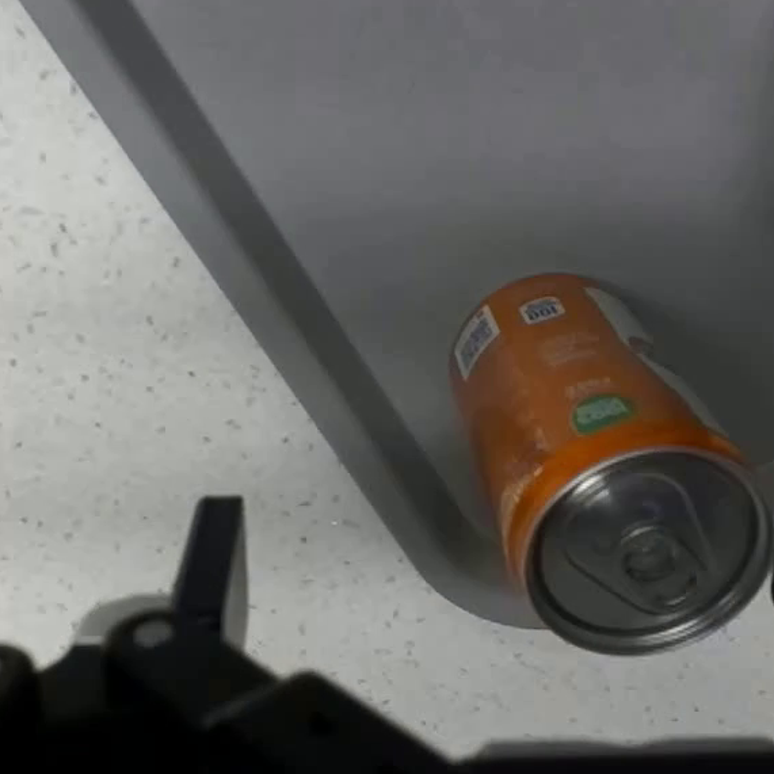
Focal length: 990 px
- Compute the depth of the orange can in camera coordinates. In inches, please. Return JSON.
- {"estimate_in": 8.8}
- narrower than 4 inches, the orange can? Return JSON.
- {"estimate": true}
